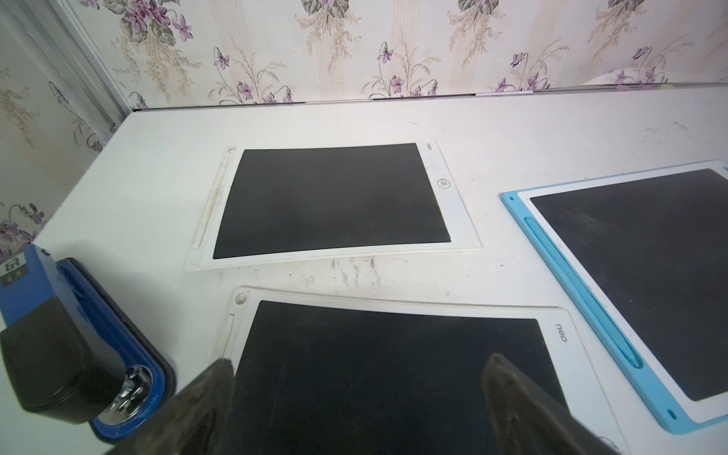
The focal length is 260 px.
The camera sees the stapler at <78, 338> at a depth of 12.6 centimeters.
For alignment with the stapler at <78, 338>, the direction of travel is left.
